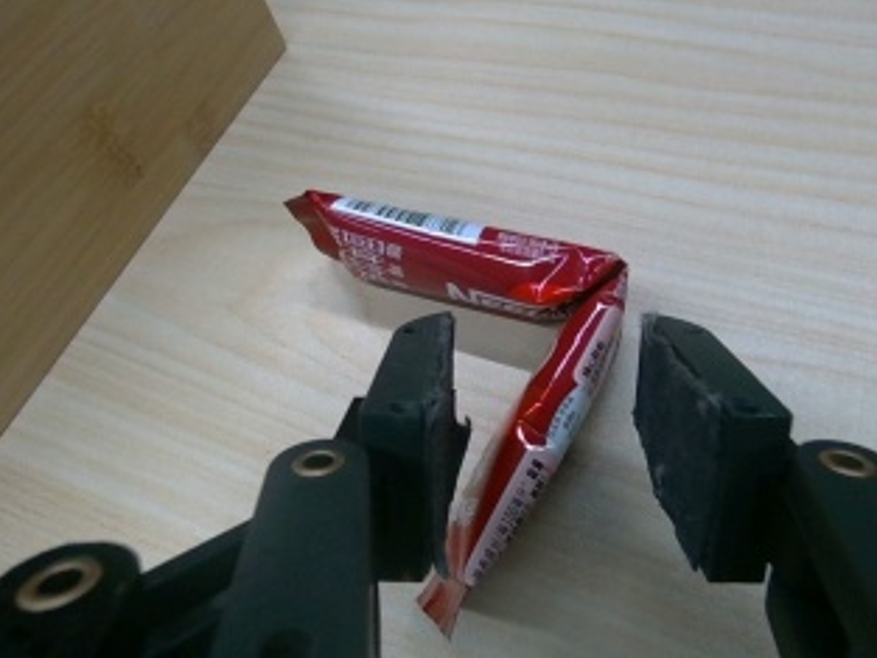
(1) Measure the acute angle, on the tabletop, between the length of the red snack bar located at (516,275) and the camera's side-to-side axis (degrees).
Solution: Around 23 degrees.
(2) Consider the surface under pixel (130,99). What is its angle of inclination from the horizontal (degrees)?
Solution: Around 89 degrees.
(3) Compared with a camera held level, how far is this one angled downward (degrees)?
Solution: Around 58 degrees.
